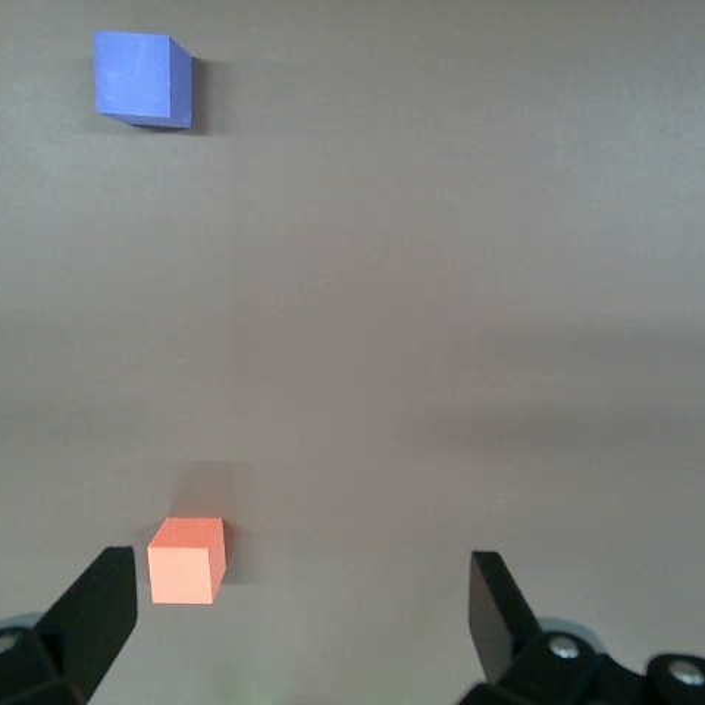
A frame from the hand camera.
Which of the orange block at [187, 547] or the blue block at [141, 69] has the larger y coordinate if y increases downward in the image?
Answer: The orange block.
To put the blue block at [141, 69] at the image centre by sliding the object itself, should it move right or left?
Answer: Right.
After spinning the image a half circle, would the orange block at [187, 547] lie left or right of centre?
Answer: Right.
